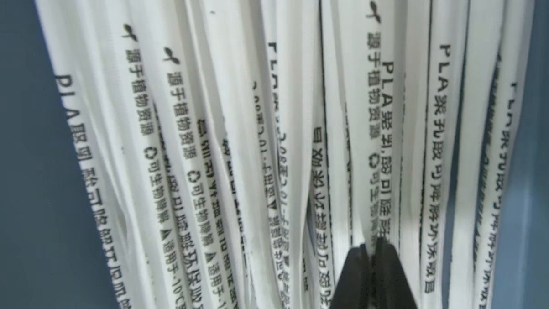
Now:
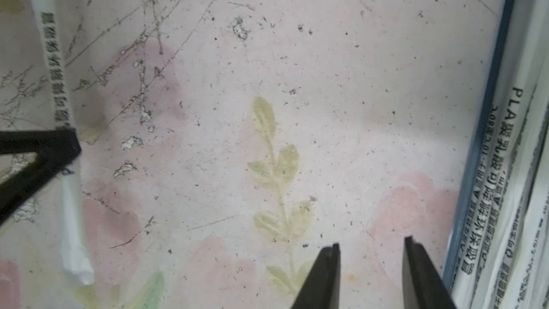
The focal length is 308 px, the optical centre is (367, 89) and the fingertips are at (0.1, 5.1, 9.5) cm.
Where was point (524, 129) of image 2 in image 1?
[93, 126]
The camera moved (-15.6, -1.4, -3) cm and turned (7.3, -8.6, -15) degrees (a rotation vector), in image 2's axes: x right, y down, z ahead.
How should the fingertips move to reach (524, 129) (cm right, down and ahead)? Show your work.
In image 1: (93, 126)
Lens distortion: small
Corrected for the turn = (93, 126) rotated by (-7.3, 8.6, 15) degrees = (159, 100)
Shift in x = 159 - 524 = -365 px
Pixels from centre = 159 - 367 = -208 px
Depth = (focal length × move right - pixels from centre × move ahead) / shift = (308 × (-15.6) - (-208) × (-3)) / (-365) = (-4804.8 - 624) / (-365) = -5428.8 / (-365) = 14.9 cm
Right of the camera = (x - centre x) × depth / focal length = (524 - 367) × 14.9 / 308 = 7.6 cm
Down from the camera = (y - centre y) × depth / focal length = (129 - 89) × 14.9 / 308 = 1.9 cm
From the fingertips = (right, down, depth) - fingertips = (7.6, 1.9, 14.9) - (0.1, 5.1, 9.5) = (7.5, -3.2, 5.4) cm
Between the fingers? no
